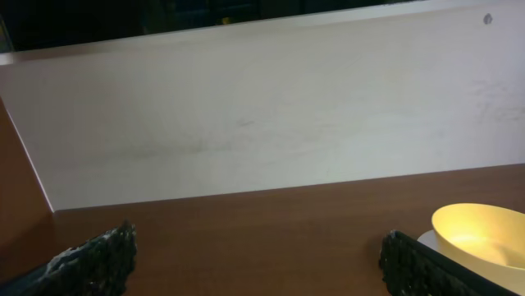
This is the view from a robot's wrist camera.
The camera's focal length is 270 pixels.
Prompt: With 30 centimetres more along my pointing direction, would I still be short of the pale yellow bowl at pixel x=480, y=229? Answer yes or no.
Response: No

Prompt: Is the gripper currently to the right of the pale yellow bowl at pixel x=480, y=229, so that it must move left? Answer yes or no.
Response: No

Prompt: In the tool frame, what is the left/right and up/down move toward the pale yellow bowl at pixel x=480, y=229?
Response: Right: 28.5 centimetres, down: 17.5 centimetres

